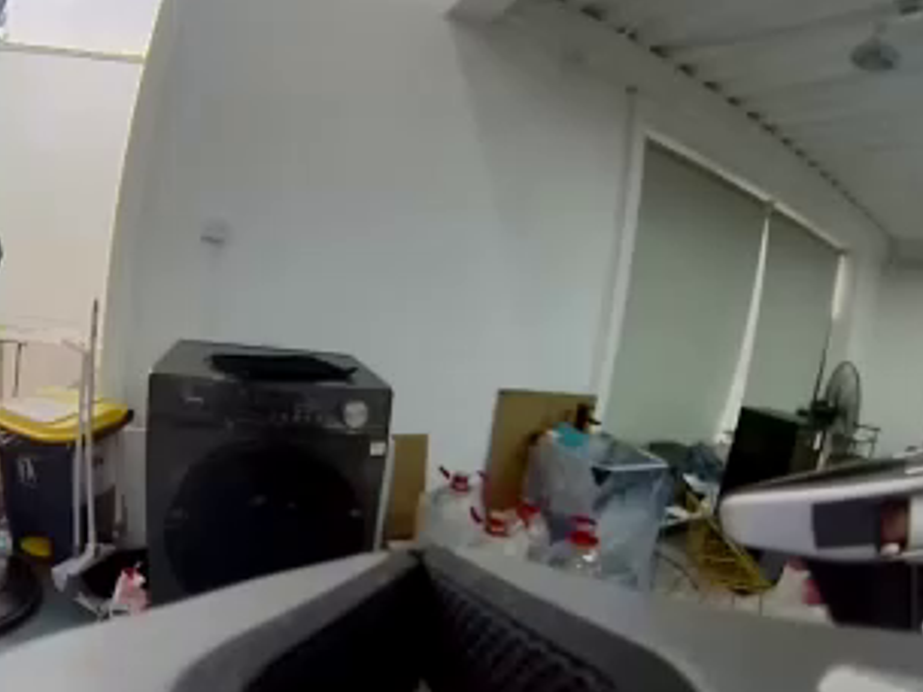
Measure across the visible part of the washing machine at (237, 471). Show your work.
True size ≈ 59.2 cm
Opposite edges: (147, 471), (387, 471)
Size in pixels = 387 - 147 = 240 px
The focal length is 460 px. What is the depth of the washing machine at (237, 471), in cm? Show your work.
Depth = focal length · true size / size in pixels = 460 · 59.2 / 240 = 113.5 cm
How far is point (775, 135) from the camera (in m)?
2.531
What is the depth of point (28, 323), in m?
1.685
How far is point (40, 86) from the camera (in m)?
1.577
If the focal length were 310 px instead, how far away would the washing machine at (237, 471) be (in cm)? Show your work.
Depth = focal length · true size / size in pixels = 310 · 59.2 / 240 = 76.5 cm
